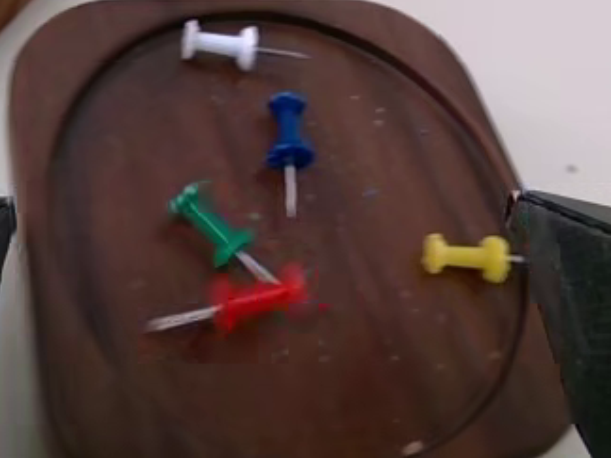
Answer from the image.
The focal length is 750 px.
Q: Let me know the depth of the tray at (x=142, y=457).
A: The depth is 10.5cm.
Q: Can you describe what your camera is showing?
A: Five pushpins in white, blue, green, red and yellow lie scattered on a dark brown wooden board or tray with rounded corners. The board rests on a pale surface, and dark gripper parts show at the left and right edges of the view.
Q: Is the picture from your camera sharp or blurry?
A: Somewhat blurry.
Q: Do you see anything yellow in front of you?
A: Yes, a yellow pushpin.
